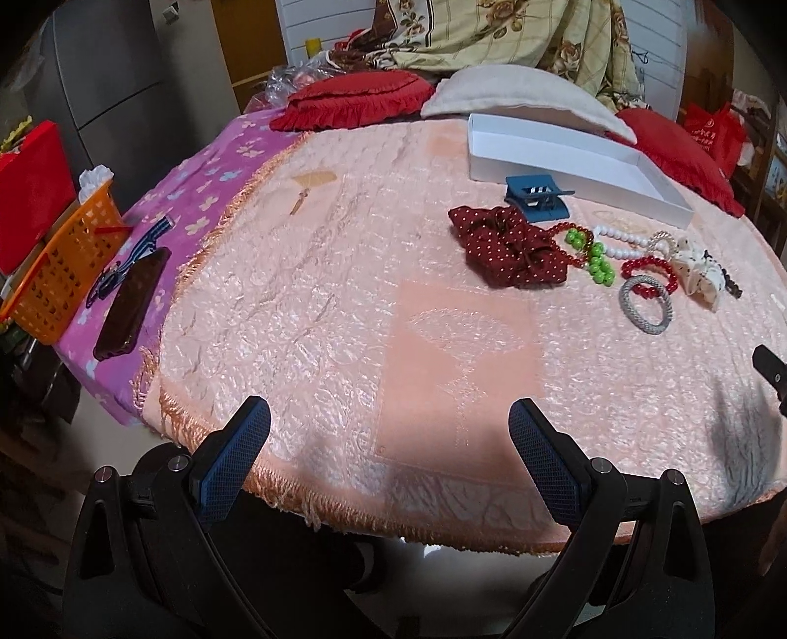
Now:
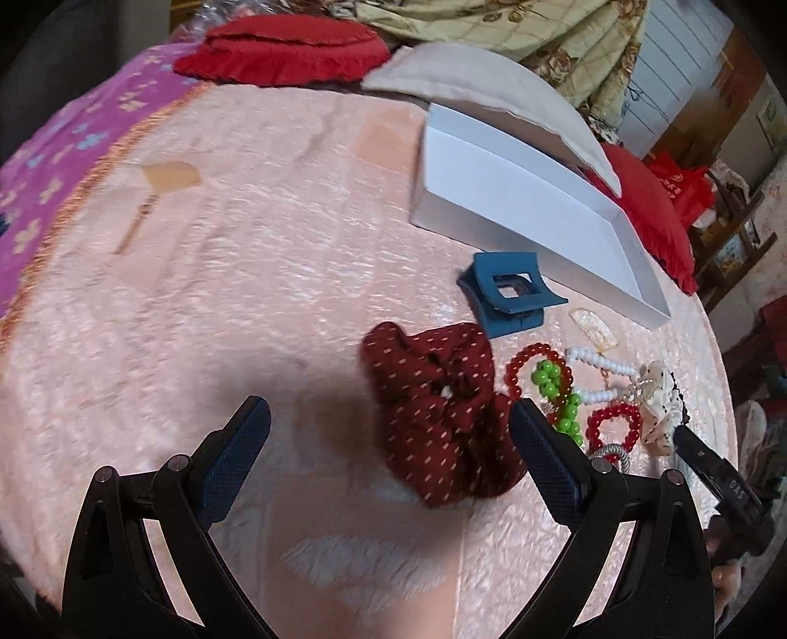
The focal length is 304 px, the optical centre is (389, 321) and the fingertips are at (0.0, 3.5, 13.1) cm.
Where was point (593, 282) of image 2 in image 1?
[614, 194]
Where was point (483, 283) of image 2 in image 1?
[516, 191]
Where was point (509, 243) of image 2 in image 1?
[533, 175]
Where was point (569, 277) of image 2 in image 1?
[589, 192]
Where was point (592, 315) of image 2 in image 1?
[615, 214]
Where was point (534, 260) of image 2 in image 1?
[550, 179]
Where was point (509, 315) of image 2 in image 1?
[537, 206]
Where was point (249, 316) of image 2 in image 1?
[385, 219]
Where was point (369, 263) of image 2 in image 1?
[449, 197]
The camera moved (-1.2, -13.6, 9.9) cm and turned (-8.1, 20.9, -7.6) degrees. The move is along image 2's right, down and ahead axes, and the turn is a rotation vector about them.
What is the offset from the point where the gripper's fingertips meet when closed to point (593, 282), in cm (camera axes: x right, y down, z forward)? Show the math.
Same point in image 1: (614, 194)
Lens distortion: too large to triangulate
Estimated depth ≈ 22.5 cm
Right of the camera ≈ 18.2 cm
Down from the camera ≈ -3.5 cm
Offset = (right, down, depth) - fingertips = (18.2, -3.5, 22.5) - (0.0, 3.5, 13.1) = (18.2, -7.0, 9.4) cm
Is that point where the fingertips would close? no
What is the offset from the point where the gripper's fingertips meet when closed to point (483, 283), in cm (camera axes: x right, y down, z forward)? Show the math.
Same point in image 1: (516, 191)
Lens distortion: too large to triangulate
Estimated depth ≈ 17.5 cm
Right of the camera ≈ 5.6 cm
Down from the camera ≈ -2.3 cm
Offset = (right, down, depth) - fingertips = (5.6, -2.3, 17.5) - (0.0, 3.5, 13.1) = (5.6, -5.8, 4.4) cm
Is that point where the fingertips would close? no
